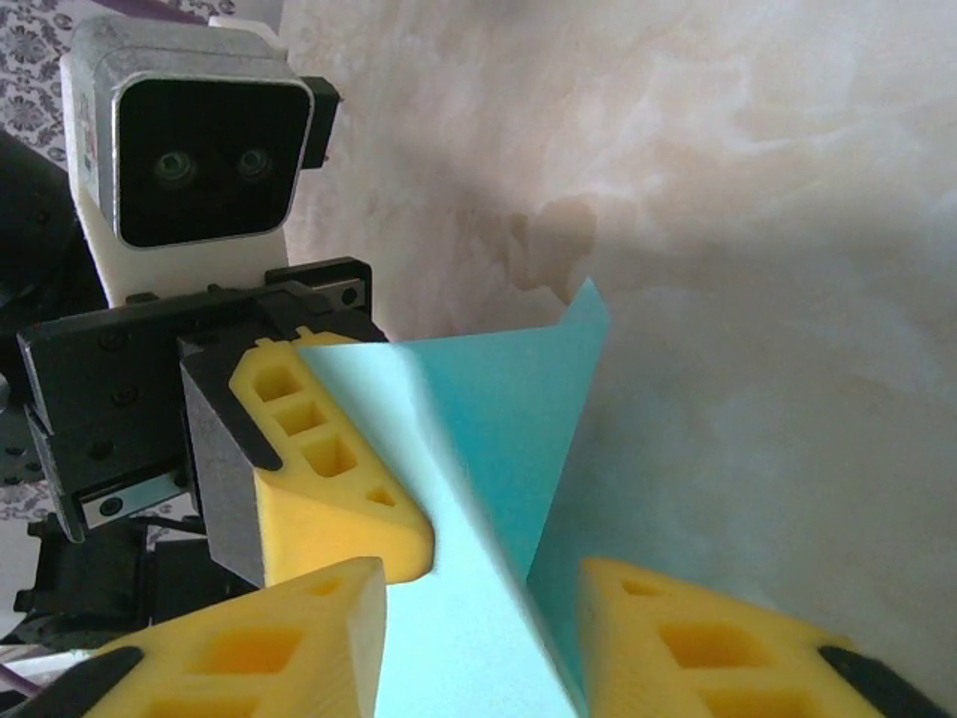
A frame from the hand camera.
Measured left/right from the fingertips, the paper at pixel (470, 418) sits 0.002 m left.
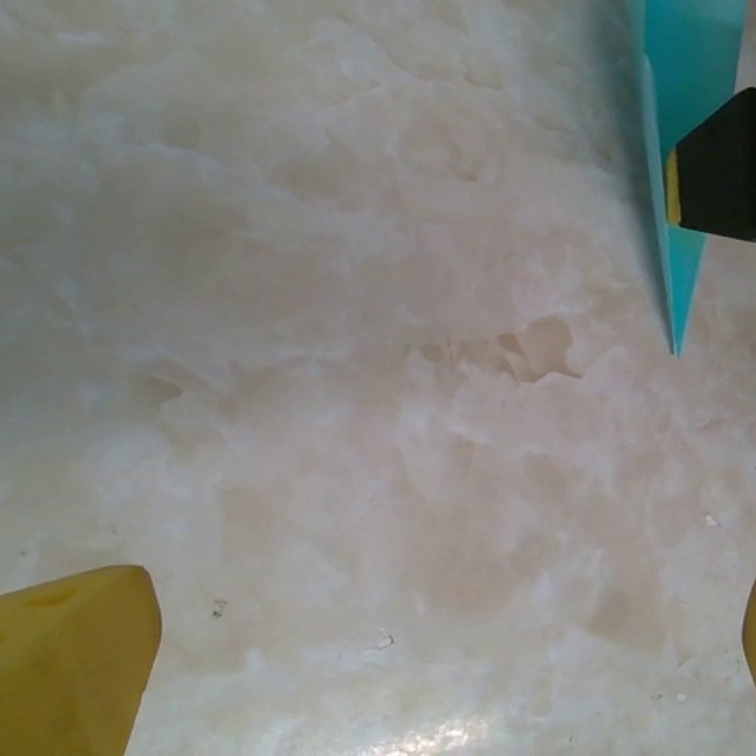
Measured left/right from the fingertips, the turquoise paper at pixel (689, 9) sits 0.110 m right.
